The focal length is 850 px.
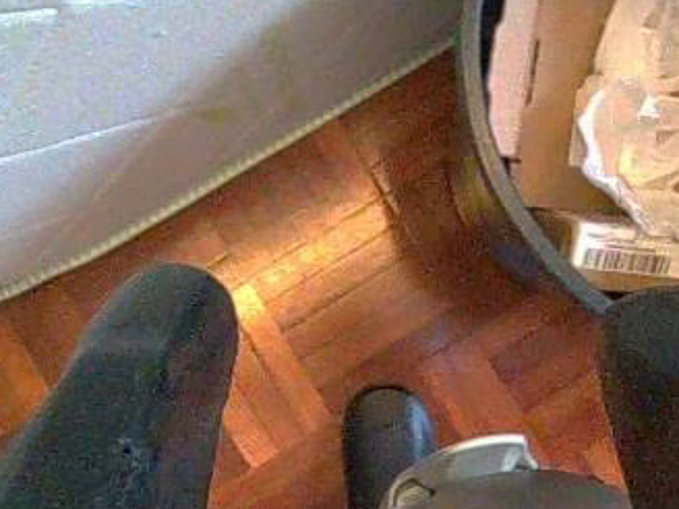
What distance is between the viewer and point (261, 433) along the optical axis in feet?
2.04

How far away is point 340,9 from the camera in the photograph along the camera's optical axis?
0.41 m

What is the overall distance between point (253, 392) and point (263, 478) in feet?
0.21

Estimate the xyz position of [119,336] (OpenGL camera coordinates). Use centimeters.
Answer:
(-2.1, -0.8, -8.1)

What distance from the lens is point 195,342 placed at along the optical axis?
0.280ft

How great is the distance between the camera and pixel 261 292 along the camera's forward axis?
2.061 feet

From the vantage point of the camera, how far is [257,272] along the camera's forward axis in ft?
2.06

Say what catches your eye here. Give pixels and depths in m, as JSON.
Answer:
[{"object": "crumpled white tissue", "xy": [638, 116], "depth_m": 0.476}]

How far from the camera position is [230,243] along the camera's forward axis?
63.1cm

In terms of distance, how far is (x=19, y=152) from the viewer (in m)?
0.34

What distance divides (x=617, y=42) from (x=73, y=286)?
414 millimetres

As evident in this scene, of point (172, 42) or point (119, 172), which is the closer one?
point (172, 42)

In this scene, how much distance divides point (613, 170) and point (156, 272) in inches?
16.63

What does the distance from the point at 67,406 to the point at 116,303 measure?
0.078ft

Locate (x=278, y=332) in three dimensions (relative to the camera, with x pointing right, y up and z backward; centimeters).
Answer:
(-4.6, -6.0, -62.4)

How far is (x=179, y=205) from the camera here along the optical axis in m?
0.62

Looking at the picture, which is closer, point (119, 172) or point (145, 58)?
point (145, 58)

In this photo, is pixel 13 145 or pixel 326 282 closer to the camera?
pixel 13 145
